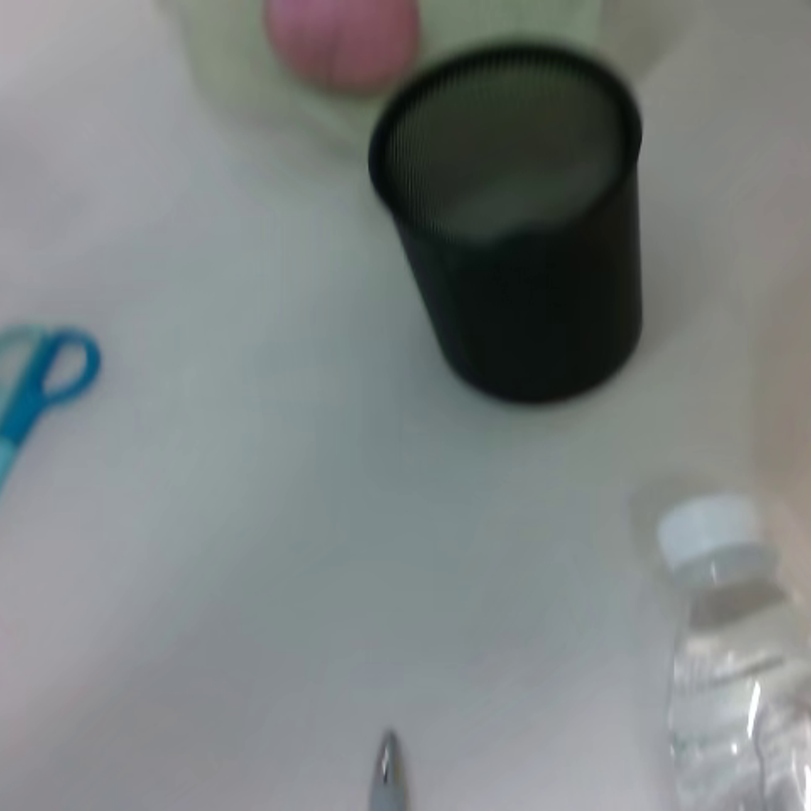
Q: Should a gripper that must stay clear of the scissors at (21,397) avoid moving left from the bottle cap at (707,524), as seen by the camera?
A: yes
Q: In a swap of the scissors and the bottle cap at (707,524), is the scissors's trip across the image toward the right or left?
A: right
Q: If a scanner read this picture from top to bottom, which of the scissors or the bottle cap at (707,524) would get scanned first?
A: the scissors
